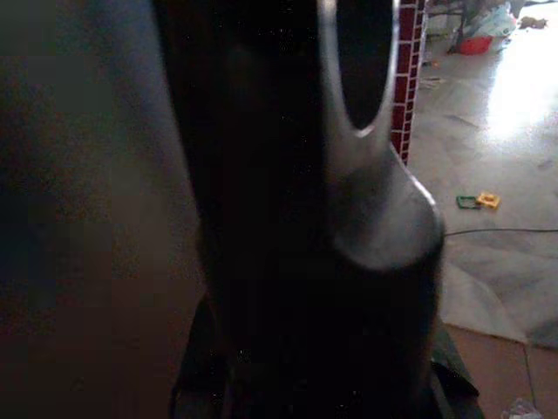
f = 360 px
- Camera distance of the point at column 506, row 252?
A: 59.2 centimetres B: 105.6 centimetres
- B
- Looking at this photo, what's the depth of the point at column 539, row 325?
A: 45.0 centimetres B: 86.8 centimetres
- B
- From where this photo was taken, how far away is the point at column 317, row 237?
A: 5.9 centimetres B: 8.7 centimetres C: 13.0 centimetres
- A
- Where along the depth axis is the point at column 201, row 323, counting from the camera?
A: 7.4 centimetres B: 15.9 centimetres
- A
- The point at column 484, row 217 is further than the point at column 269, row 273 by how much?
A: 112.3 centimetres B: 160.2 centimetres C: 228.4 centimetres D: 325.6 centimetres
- A
